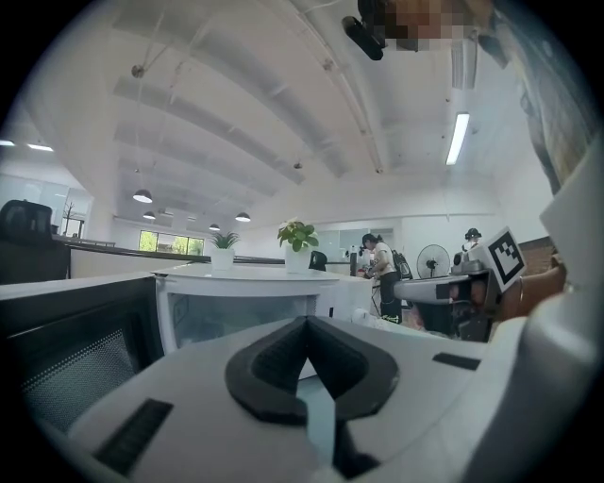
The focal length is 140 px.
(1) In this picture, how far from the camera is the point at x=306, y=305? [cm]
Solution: Close to 33.8 cm.
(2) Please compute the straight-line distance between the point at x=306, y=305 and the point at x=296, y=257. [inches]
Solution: The distance is about 4.9 in.
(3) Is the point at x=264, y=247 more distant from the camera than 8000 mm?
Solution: No.
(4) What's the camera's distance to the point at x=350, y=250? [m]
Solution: Maybe 3.941 m.
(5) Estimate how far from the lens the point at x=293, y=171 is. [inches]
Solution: 153.7 in from the camera.
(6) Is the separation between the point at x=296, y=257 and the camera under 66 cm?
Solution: Yes.
